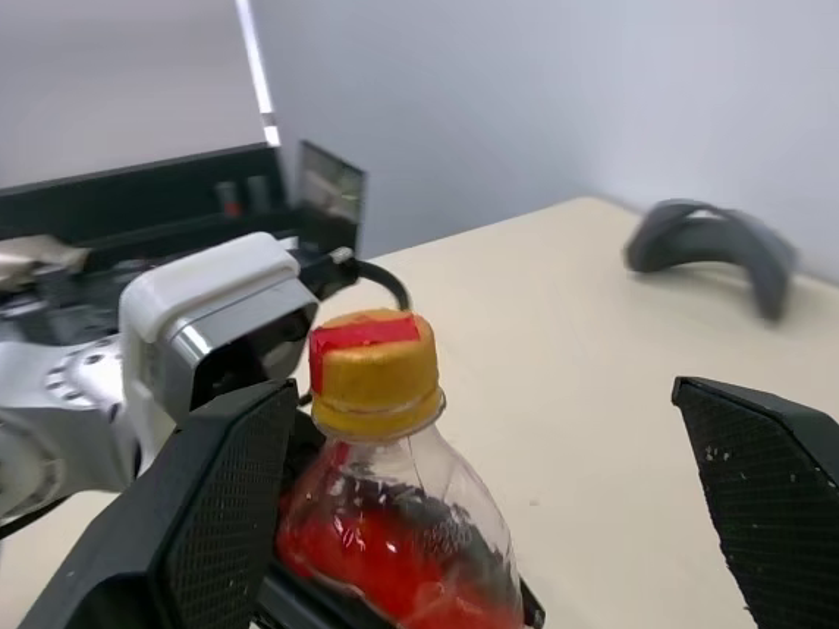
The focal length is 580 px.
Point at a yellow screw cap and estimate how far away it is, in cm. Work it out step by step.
Position in the image: (373, 371)
Edge pixels: (371, 309), (381, 439)
Span in the image = sqrt((381 - 371)^2 + (439 - 309)^2) = 130 px
True span ≈ 2.8 cm
Distance from the camera = focal length * true span / span in the image = 580 * 2.8 / 130 = 12.5 cm
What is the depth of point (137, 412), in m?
0.19
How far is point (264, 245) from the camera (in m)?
0.17
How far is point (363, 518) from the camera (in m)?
0.13
